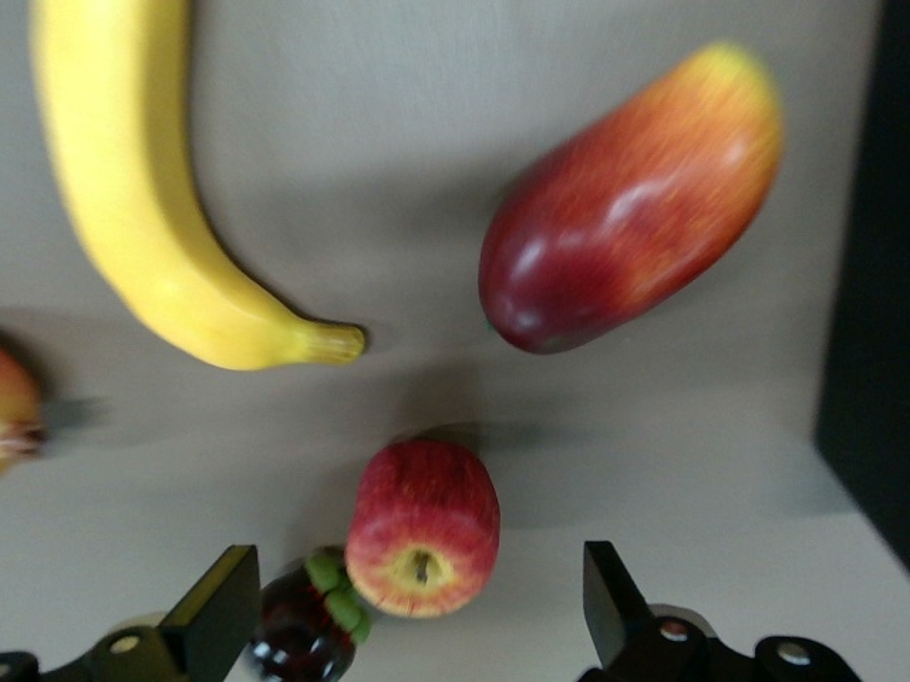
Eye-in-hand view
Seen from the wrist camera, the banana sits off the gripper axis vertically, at 0.114m up.
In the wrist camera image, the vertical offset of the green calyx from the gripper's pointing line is 0.081m down.
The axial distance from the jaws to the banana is 0.034m.
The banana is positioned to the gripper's left.
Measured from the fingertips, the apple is 0.053m away.
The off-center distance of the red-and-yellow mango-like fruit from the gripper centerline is 0.062m to the right.
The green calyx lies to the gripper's left.
